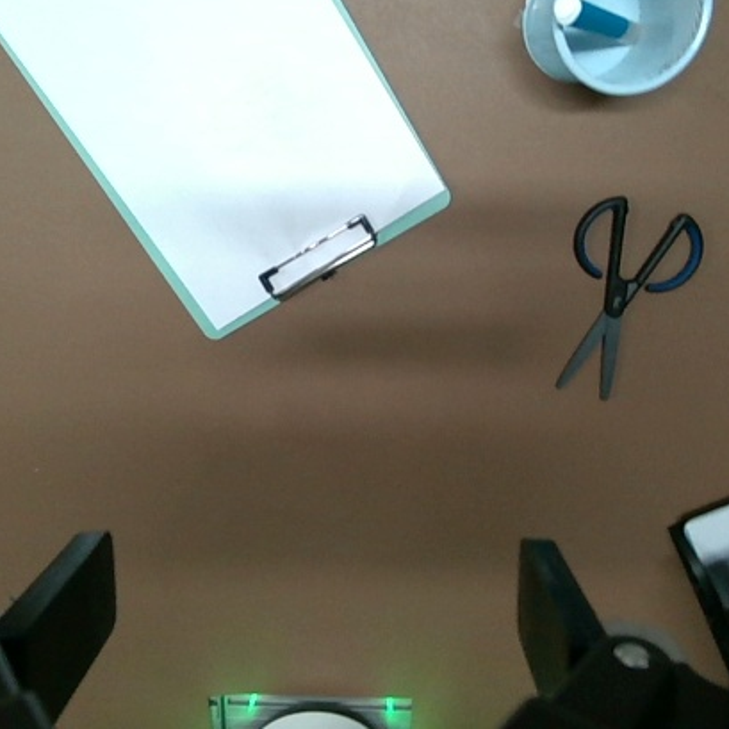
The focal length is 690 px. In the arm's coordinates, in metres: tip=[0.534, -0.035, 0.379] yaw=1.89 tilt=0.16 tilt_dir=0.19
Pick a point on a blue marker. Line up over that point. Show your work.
Blue marker: at (605, 15)
Going straight down, the gripper lands at: (358, 251)
Gap right in the picture ≈ 0.152 m
Gap up in the picture ≈ 0.158 m
Picture right, in the arm's axes = (cos(yaw), sin(yaw)) = (cos(1.89), sin(1.89)) = (-0.314, 0.949)
Picture up, in the arm's axes = (-sin(yaw), cos(yaw)) = (-0.949, -0.314)
Move = gap right × picture right + gap up × picture up = 0.152 × (-0.314, 0.949) + 0.158 × (-0.949, -0.314) = (-0.198, 0.095) m
Goal = tip + move = (0.534, -0.035) + (-0.198, 0.095) = (0.336, 0.060) m
Length of the move = √((-0.198)² + 0.095²) = 0.220 m
Lined up to begin with (within 0.02 m)? 0.220 ≥ 0.02, so no
